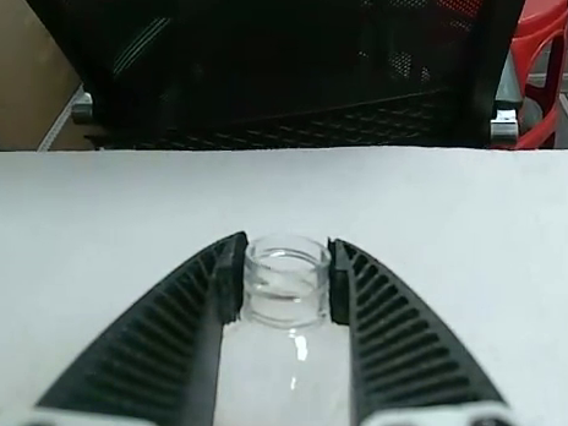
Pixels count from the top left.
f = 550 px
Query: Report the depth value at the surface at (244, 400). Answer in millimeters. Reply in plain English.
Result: From the viewpoint of this photo, the surface at (244, 400) is 256 millimeters away.
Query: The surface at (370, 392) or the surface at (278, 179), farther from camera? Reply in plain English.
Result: Of the surface at (370, 392) and the surface at (278, 179), the more distant from the viewpoint is the surface at (278, 179).
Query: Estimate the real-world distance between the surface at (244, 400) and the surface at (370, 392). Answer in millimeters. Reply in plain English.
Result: The distance from the surface at (244, 400) to the surface at (370, 392) is 176 millimeters.
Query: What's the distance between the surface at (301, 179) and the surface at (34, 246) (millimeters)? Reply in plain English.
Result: Measured point to point, the surface at (301, 179) and the surface at (34, 246) are 164 millimeters apart.
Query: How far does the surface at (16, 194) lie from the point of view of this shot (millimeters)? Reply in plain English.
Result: From the viewpoint of this photo, the surface at (16, 194) is 362 millimeters away.
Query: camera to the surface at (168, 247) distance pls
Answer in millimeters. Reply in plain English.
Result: The z-distance from the camera to the surface at (168, 247) is 321 millimeters.
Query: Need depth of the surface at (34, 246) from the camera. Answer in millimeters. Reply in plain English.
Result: The surface at (34, 246) sits 329 millimeters from the camera.
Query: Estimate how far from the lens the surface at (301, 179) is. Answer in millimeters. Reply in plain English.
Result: The surface at (301, 179) appears at a camera distance of 354 millimeters.
